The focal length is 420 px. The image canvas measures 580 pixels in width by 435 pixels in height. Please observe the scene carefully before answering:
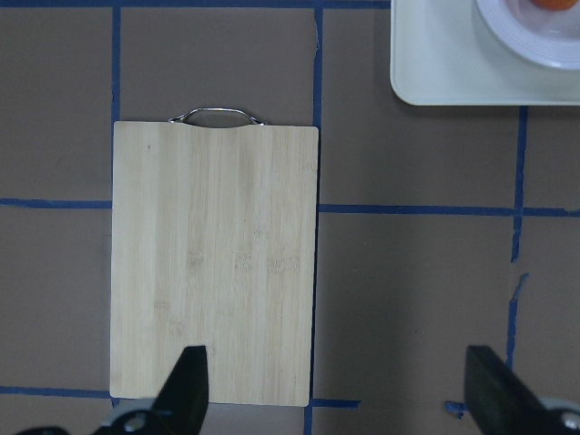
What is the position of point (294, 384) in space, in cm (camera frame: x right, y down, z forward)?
(0.5, 19.8, 50.0)

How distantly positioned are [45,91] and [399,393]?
22.09 inches

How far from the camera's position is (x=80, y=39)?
1.658ft

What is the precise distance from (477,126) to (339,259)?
225mm

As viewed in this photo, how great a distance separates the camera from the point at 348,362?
51.0 cm

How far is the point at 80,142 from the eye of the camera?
0.510 metres

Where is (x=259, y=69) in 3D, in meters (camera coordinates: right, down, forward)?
(-0.037, -0.175, 0.499)

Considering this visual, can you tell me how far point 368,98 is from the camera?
496 mm

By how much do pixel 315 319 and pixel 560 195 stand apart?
32.2 centimetres

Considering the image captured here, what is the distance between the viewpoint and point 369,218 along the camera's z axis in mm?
501

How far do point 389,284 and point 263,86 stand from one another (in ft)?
0.912

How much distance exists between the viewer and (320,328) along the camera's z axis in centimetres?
50.9

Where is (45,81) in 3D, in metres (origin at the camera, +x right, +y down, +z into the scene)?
(-0.294, -0.164, 0.509)

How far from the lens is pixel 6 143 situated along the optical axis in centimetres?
51.4

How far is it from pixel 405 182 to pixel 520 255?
0.521 feet

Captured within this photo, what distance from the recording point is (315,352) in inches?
20.08

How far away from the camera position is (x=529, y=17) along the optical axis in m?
0.484

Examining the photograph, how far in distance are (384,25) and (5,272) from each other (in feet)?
1.796
